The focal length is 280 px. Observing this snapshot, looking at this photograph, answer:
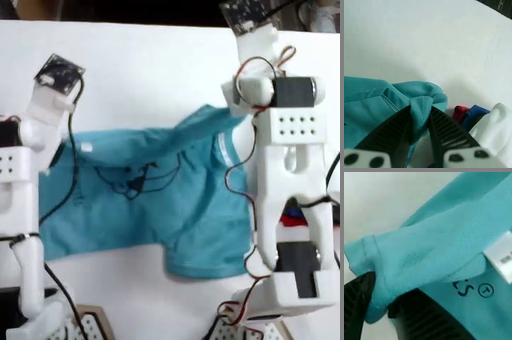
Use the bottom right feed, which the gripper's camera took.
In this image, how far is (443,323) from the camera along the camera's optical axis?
101 millimetres

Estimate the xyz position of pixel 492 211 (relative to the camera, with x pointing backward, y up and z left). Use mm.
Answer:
(-125, 20, -28)

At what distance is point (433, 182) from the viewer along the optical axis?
225mm

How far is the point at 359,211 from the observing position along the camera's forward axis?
0.765 feet

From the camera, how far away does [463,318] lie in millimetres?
227

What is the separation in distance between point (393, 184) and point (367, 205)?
0.029m

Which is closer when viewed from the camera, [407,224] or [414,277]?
[414,277]

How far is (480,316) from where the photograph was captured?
0.227m

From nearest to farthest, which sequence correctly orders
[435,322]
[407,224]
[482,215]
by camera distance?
1. [435,322]
2. [482,215]
3. [407,224]

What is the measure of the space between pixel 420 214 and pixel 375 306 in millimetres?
116

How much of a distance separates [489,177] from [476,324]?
0.369ft

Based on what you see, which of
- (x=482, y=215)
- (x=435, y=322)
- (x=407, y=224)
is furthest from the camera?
(x=407, y=224)

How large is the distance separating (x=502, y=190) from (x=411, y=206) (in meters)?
0.113

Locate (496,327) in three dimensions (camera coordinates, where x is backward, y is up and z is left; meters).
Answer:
(-0.227, -0.055, -0.052)

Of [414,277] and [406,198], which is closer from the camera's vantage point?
[414,277]

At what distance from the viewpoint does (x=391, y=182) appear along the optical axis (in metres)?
0.228

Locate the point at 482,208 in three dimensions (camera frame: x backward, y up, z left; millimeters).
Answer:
(-125, 21, -24)

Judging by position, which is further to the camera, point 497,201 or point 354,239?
point 354,239

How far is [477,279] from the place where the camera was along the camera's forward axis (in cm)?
22.4

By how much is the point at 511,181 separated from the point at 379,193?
0.130 meters

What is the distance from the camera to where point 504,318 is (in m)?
0.226

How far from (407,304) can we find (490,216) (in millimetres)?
52

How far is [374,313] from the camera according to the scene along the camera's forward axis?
4.88 inches
